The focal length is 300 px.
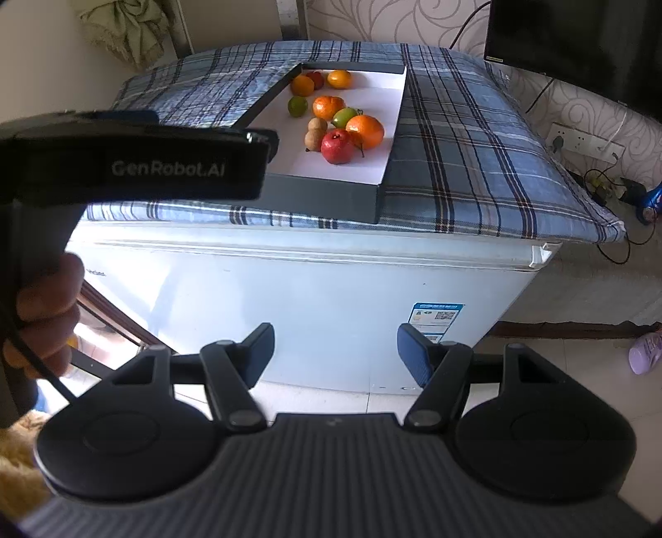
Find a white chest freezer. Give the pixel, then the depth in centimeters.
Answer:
[289,298], 39.7 centimeters

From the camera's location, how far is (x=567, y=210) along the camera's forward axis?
0.250 m

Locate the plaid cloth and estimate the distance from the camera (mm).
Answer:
(475, 165), 298 mm

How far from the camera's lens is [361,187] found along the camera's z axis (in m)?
0.224

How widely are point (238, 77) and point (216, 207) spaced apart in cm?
38.8

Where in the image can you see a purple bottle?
(645, 352)

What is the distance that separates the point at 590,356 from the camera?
0.921 meters

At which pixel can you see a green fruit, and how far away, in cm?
[297,105], 36.4 cm

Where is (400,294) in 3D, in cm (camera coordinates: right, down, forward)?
(7.7, 4.7, 35.6)

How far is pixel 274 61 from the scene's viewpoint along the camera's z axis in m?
0.544

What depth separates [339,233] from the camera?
0.278m

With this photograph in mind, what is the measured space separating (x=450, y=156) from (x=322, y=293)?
0.218m

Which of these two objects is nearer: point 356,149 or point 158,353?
point 158,353

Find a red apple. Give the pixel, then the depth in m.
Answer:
(337, 145), 0.280 m

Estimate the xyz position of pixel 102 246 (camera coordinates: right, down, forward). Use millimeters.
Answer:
(-340, -11, 354)

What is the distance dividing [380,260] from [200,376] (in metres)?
0.243

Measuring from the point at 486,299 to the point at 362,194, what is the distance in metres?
0.234

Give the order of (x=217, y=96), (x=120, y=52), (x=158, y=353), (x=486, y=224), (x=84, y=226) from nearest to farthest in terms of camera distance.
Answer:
(x=158, y=353) < (x=486, y=224) < (x=84, y=226) < (x=217, y=96) < (x=120, y=52)

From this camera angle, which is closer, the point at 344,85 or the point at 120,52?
the point at 344,85

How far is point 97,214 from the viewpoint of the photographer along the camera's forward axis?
306 millimetres

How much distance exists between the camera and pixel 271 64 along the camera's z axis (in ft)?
1.758

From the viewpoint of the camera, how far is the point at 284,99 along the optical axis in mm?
392

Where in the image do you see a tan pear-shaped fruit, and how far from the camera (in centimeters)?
(316, 133), 30.5 centimeters
